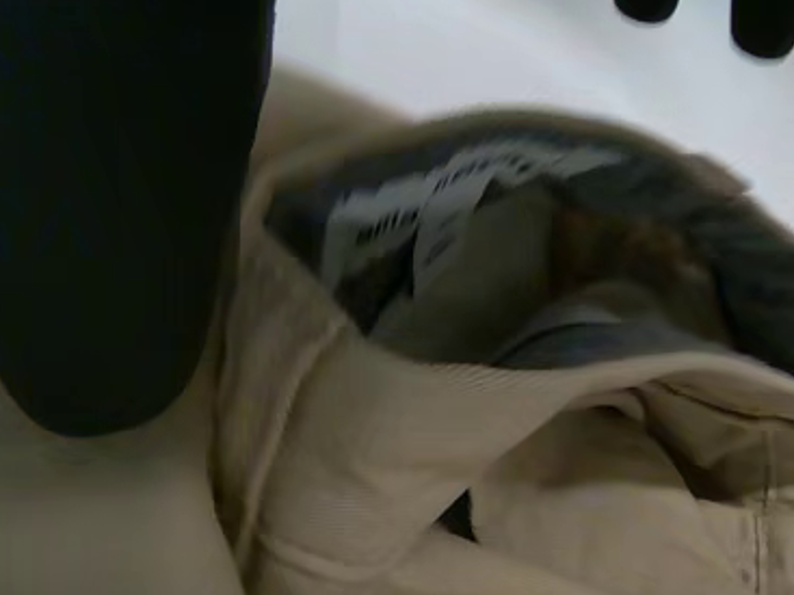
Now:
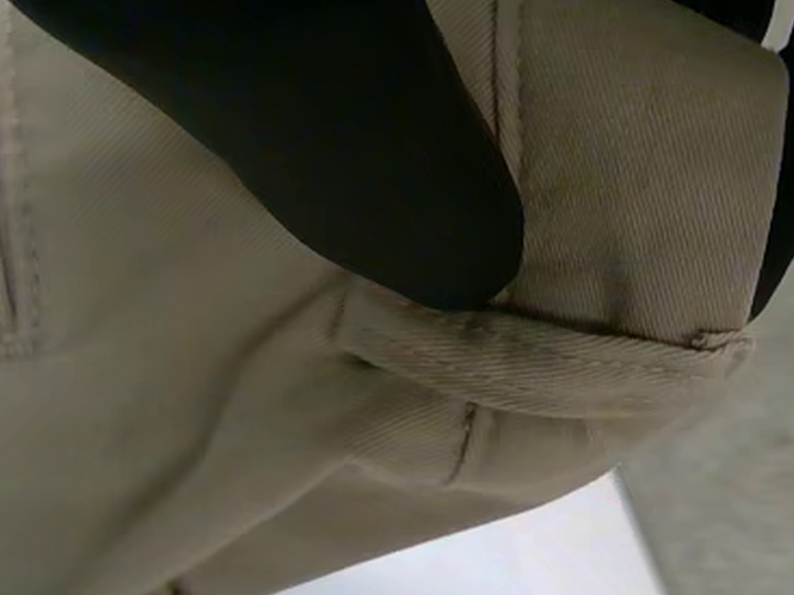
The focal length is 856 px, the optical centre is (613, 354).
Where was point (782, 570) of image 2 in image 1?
out of view
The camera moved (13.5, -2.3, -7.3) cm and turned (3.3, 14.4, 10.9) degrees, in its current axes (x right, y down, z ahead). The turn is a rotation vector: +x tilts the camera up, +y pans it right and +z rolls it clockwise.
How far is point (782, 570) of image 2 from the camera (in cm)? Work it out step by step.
Match in image 1: out of view, so can't triangulate
Depth by eye ≈ 66.7 cm
